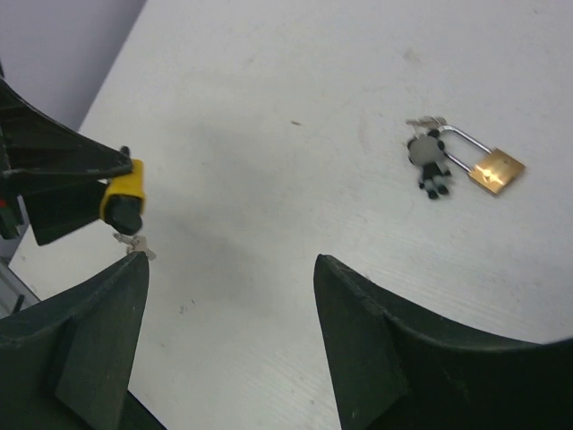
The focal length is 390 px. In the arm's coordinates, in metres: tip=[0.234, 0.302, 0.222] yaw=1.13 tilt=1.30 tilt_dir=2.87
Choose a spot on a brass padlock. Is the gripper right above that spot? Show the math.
Brass padlock: at (498, 169)
Spot straight below the gripper: (369, 319)
Offset right in the picture ≈ 0.115 m
Offset up in the picture ≈ 0.104 m
Picture right, in the arm's axes = (cos(yaw), sin(yaw)) = (cos(1.13), sin(1.13)) = (0.427, 0.904)
Picture up, in the arm's axes = (-sin(yaw), cos(yaw)) = (-0.904, 0.427)
Move = offset right × picture right + offset up × picture up = 0.115 × (0.427, 0.904) + 0.104 × (-0.904, 0.427) = (-0.045, 0.148) m
Target = tip + move = (0.234, 0.302) + (-0.045, 0.148) = (0.189, 0.450) m
Length of the move = √((-0.045)² + 0.148²) = 0.155 m
Lined up (within 0.02 m)? 0.155 ≥ 0.02, so no
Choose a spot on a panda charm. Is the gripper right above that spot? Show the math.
Panda charm: at (423, 145)
Spot straight below the gripper: (369, 319)
Offset right in the picture ≈ 0.068 m
Offset up in the picture ≈ 0.136 m
Picture right, in the arm's axes = (cos(yaw), sin(yaw)) = (cos(1.13), sin(1.13)) = (0.427, 0.904)
Picture up, in the arm's axes = (-sin(yaw), cos(yaw)) = (-0.904, 0.427)
Move = offset right × picture right + offset up × picture up = 0.068 × (0.427, 0.904) + 0.136 × (-0.904, 0.427) = (-0.094, 0.120) m
Target = tip + move = (0.234, 0.302) + (-0.094, 0.120) = (0.140, 0.422) m
Length of the move = √((-0.094)² + 0.120²) = 0.152 m
Lined up (within 0.02 m)? 0.152 ≥ 0.02, so no
